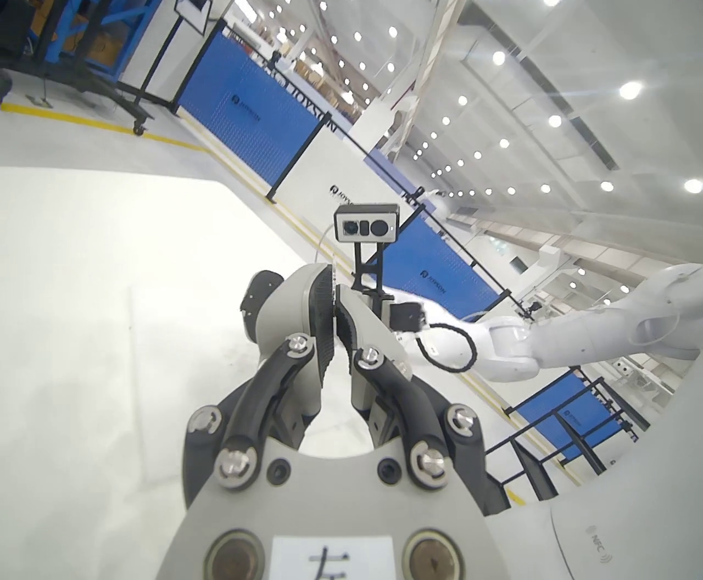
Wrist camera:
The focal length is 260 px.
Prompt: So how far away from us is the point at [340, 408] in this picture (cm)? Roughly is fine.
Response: 39 centimetres

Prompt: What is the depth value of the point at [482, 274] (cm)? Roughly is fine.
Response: 379 centimetres

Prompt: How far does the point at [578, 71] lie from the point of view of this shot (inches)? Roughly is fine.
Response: 123 inches

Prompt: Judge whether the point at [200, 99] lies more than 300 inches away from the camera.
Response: No

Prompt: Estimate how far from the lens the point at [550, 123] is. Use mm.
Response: 4095 millimetres

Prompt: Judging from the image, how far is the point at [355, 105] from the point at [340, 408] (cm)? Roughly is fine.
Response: 733 centimetres

